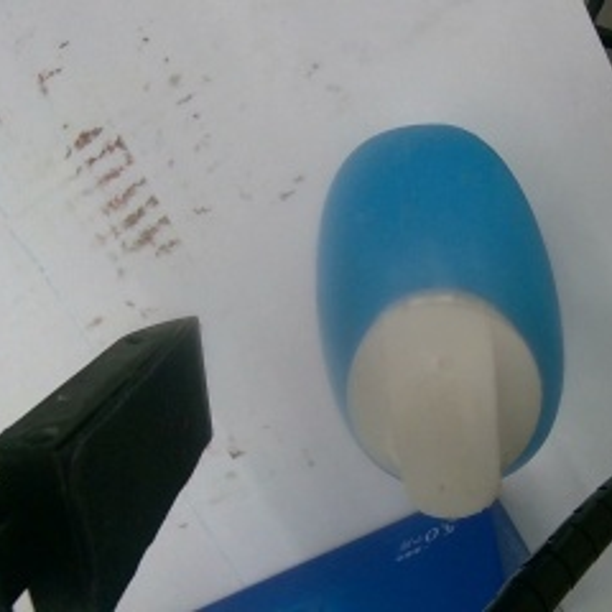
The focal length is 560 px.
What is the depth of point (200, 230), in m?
0.286
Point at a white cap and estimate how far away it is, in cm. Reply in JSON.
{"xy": [444, 376], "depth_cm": 8.8}
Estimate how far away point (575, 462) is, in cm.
29.5
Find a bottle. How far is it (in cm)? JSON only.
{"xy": [439, 325], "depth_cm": 9.4}
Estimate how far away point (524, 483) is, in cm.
30.0
